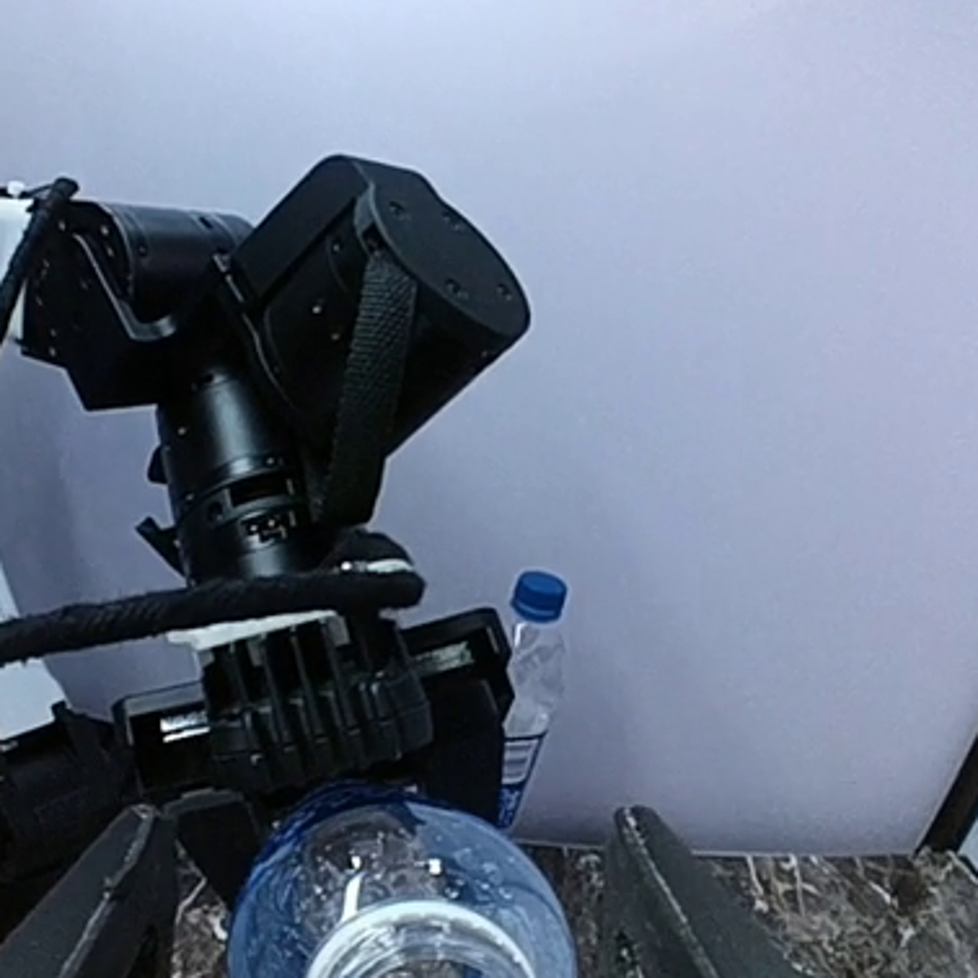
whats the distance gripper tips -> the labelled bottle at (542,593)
The gap from the gripper tips to the labelled bottle at (542,593) is around 41.6cm.
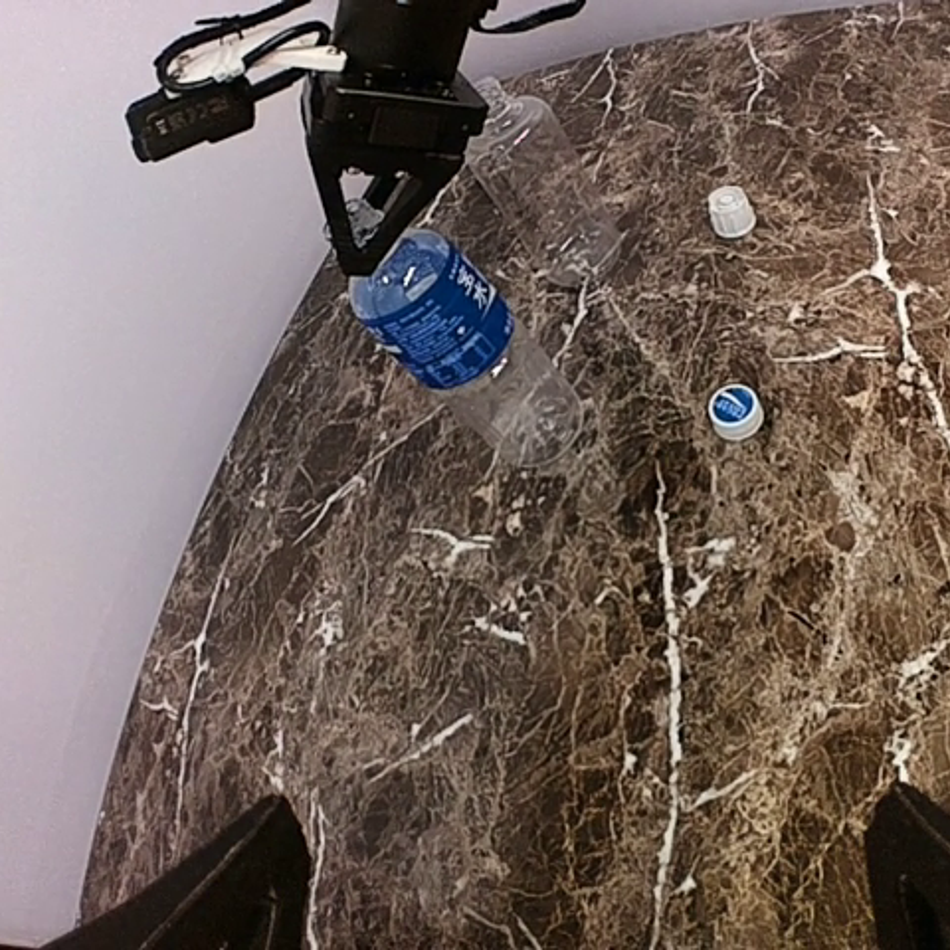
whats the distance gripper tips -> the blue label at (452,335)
The gap from the gripper tips to the blue label at (452,335) is around 28.2cm.
